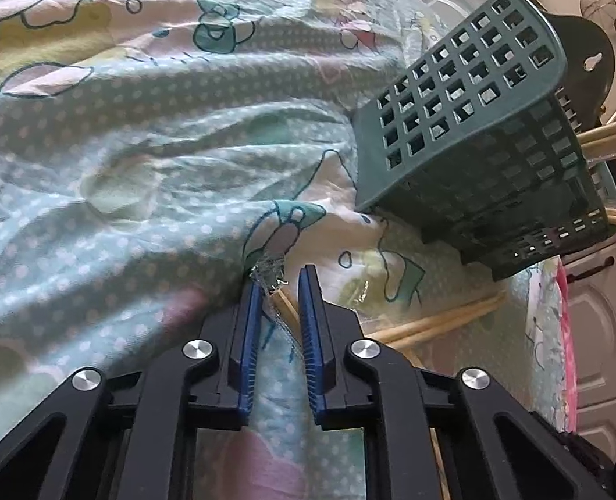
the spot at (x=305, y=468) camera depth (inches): 4.3
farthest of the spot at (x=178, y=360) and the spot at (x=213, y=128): spot at (x=213, y=128)
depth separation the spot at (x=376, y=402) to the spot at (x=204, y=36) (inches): 2.6
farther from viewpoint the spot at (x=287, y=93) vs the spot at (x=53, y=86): spot at (x=287, y=93)
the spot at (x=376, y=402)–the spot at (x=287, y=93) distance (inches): 5.7
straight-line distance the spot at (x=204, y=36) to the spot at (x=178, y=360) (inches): 5.4
